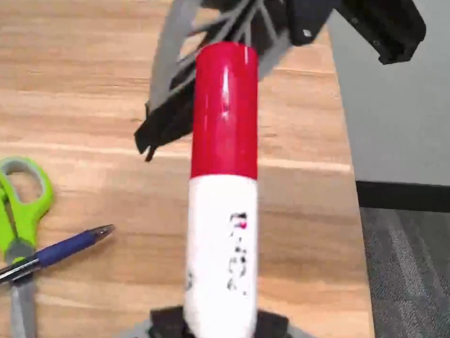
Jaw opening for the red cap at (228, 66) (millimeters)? About 16 millimeters.
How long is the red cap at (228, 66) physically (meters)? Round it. About 0.04 meters.
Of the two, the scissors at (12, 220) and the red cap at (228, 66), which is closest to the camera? The closer one is the red cap.
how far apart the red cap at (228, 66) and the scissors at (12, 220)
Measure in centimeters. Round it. Best guess: 26 centimeters.
